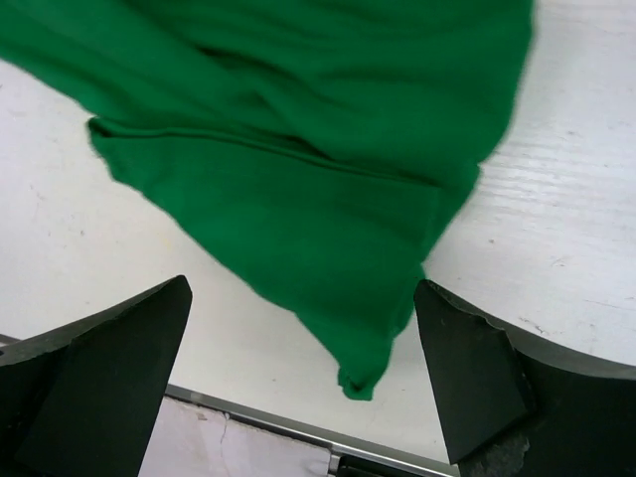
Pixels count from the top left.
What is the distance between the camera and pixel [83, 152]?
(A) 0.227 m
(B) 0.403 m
A
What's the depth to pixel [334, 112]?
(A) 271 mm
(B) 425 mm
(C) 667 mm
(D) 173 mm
D
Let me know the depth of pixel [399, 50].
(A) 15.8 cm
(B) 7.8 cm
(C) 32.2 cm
A
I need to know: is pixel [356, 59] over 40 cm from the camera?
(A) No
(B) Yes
A
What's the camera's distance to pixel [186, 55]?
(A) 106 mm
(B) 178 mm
B
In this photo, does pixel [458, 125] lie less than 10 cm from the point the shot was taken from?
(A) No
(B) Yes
A
